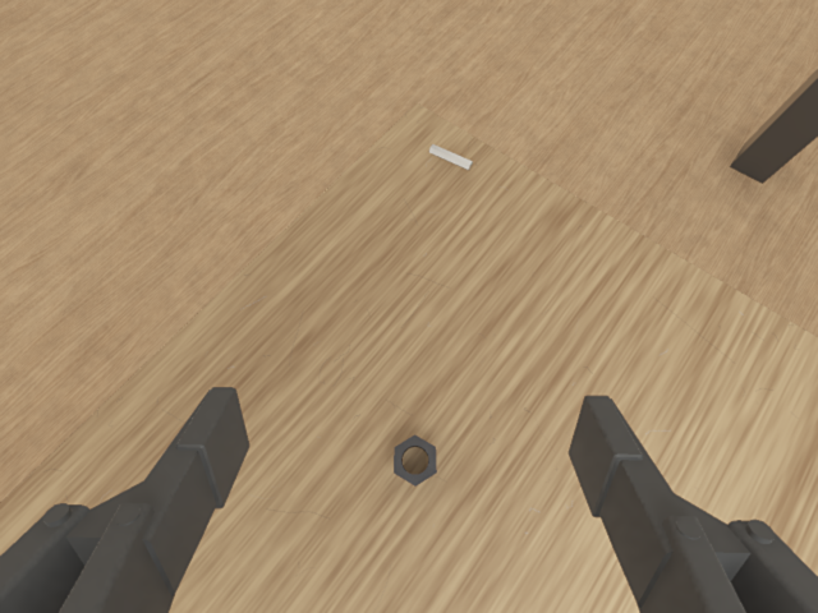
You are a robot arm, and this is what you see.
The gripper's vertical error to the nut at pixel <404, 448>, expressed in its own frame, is 4 inches down.
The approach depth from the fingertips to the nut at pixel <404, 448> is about 3 inches.
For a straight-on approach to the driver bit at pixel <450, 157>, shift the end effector 1 inch to the right and 1 inch up.
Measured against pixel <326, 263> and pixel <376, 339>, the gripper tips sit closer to pixel <376, 339>.
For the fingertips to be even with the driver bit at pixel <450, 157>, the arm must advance 11 inches.
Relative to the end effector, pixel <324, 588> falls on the left.
